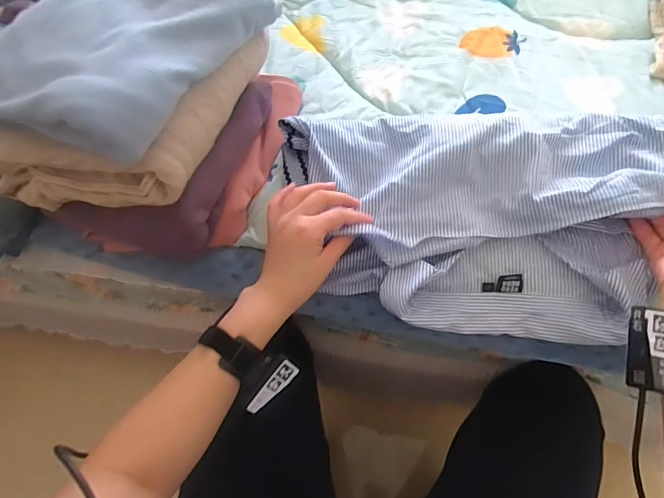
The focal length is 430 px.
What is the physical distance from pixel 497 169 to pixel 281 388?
340 millimetres

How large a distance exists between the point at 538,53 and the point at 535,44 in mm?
18

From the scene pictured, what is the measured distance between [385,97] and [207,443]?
1.623 feet

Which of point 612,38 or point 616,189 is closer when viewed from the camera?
point 616,189

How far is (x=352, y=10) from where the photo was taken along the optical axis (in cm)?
71.3

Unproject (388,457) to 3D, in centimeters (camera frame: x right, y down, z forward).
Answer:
(12.7, 46.7, 95.0)

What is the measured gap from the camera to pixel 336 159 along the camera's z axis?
0.531 meters

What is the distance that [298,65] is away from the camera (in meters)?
0.671

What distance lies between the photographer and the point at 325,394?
2.957ft

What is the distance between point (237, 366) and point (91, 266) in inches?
11.46

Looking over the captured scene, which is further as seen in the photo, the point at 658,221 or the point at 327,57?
the point at 327,57

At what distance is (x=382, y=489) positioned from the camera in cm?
94.0

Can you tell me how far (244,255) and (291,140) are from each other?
0.155 metres

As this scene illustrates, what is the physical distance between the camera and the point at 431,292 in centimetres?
49.5

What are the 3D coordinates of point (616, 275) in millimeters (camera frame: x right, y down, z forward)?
(302, 28, 440)

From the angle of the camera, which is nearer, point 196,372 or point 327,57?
point 196,372

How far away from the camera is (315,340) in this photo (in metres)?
0.712

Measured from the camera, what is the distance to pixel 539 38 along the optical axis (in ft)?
2.110

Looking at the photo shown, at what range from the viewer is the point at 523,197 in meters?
0.468

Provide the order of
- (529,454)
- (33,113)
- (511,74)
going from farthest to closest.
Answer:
1. (511,74)
2. (529,454)
3. (33,113)

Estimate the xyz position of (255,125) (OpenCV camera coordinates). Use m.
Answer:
(-0.094, -0.153, 0.551)

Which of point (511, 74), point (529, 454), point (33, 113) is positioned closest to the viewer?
point (33, 113)

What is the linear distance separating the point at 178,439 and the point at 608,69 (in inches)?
28.18
